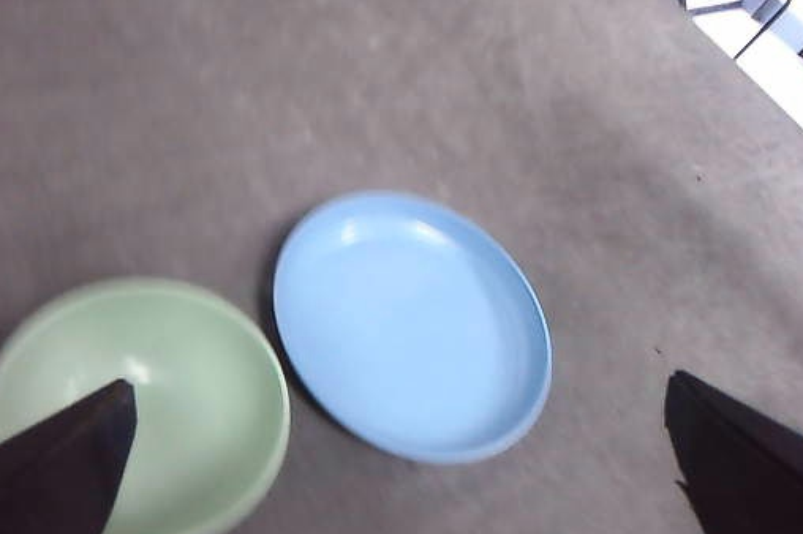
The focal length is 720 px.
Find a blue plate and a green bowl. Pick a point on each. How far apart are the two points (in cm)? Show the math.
Blue plate: at (411, 321), depth ≈ 49.1 cm
Green bowl: at (199, 365), depth ≈ 40.2 cm
Offset in the image plane ≈ 12.0 cm
Depth offset = 49.1 - 40.2 = 8.9 cm
Total distance = sqrt(offset in the image plane^2 + depth offset^2) = sqrt(12.0^2 + 8.9^2) = 14.9 cm
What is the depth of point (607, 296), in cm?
59.8
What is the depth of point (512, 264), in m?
0.539
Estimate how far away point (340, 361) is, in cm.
44.9
